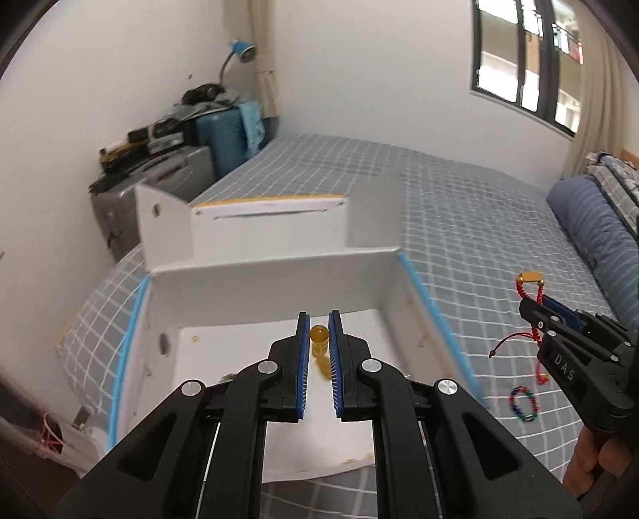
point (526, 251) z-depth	56.5 cm
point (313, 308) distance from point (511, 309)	41.0 cm
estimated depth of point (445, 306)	39.5 cm
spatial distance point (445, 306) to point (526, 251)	47.6 cm
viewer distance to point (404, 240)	57.0 cm
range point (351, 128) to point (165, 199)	104.3 cm
